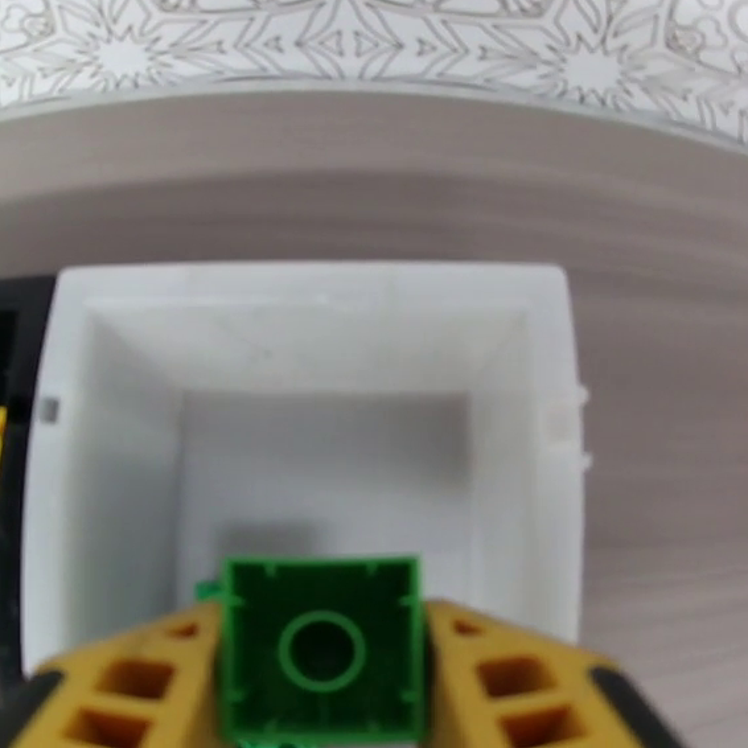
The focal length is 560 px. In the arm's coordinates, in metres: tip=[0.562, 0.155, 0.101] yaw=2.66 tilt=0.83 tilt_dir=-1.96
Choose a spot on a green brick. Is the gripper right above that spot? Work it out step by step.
Green brick: at (324, 660)
Where the gripper would land: (343, 625)
Error right in the image ≈ -0.003 m
Error up in the image ≈ -0.007 m
Image right, in the arm's axes = (cos(yaw), sin(yaw)) = (cos(2.66), sin(2.66)) = (-0.886, 0.463)
Image up, in the arm's axes = (-sin(yaw), cos(yaw)) = (-0.463, -0.886)
Move = error right * image right + error up * image up = -0.003 * (-0.886, 0.463) + (-0.007) * (-0.463, -0.886) = (0.006, 0.005) m
New position = tip + move = (0.562, 0.155) + (0.006, 0.005) = (0.568, 0.160) m
Length of the move = sqrt(0.006^2 + 0.005^2) = 0.008 m
Lined up (within 0.02 m)? 0.008 < 0.02, so yes
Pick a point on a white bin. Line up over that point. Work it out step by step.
White bin: at (309, 283)
Where the gripper would land: (343, 625)
Error right in the image ≈ -0.007 m
Error up in the image ≈ 0.069 m
Image right, in the arm's axes = (cos(yaw), sin(yaw)) = (cos(2.66), sin(2.66)) = (-0.886, 0.463)
Image up, in the arm's axes = (-sin(yaw), cos(yaw)) = (-0.463, -0.886)
Move = error right * image right + error up * image up = -0.007 * (-0.886, 0.463) + 0.069 * (-0.463, -0.886) = (-0.026, -0.064) m
New position = tip + move = (0.562, 0.155) + (-0.026, -0.064) = (0.536, 0.091) m
Length of the move = sqrt((-0.026)^2 + (-0.064)^2) = 0.069 m
Lined up before the move (within 0.02 m)? 0.069 >= 0.02, so no
